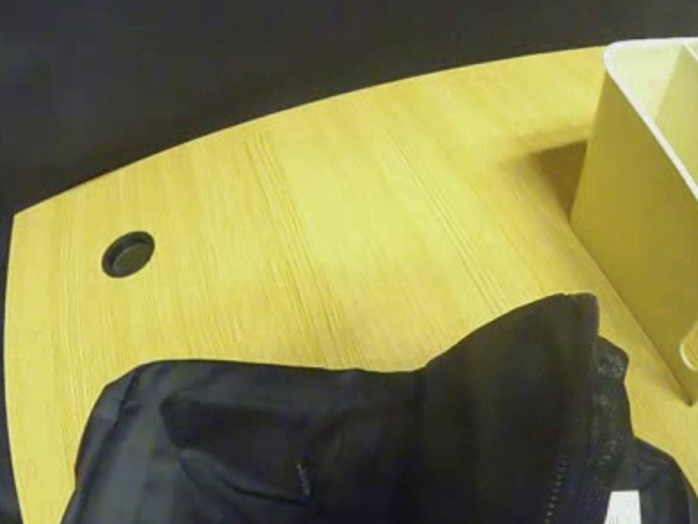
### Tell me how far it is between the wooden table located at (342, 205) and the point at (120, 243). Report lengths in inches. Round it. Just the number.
8

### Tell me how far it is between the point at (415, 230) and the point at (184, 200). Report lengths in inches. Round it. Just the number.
9

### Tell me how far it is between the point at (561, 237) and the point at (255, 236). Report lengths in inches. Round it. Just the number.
10

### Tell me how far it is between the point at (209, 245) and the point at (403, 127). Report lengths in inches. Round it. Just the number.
9

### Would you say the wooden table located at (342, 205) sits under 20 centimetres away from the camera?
no

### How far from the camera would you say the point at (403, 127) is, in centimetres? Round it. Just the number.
54

